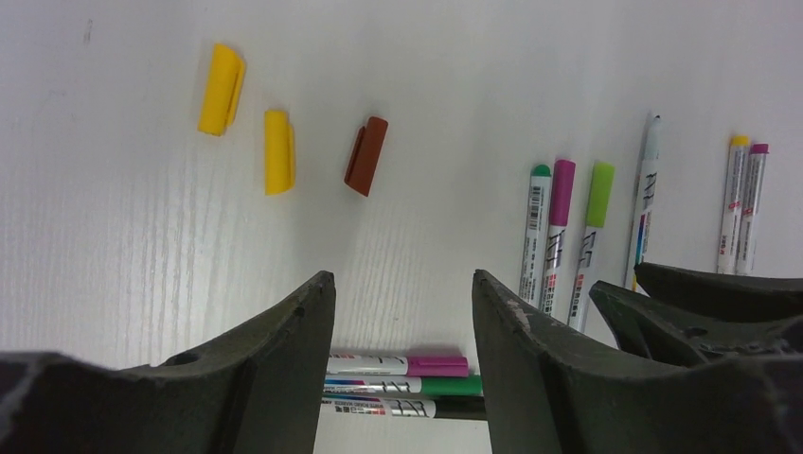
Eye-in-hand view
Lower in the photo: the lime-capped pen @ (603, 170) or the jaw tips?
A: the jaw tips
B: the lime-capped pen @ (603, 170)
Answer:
A
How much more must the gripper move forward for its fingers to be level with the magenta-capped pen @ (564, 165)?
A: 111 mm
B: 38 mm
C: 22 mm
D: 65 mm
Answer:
A
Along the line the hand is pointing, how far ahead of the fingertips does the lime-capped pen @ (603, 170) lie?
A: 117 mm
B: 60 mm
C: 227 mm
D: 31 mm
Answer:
A
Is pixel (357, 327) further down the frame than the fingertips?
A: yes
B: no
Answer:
A
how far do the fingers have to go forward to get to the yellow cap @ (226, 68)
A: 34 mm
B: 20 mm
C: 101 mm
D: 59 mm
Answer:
C
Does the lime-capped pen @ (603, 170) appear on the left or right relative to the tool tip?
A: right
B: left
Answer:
A
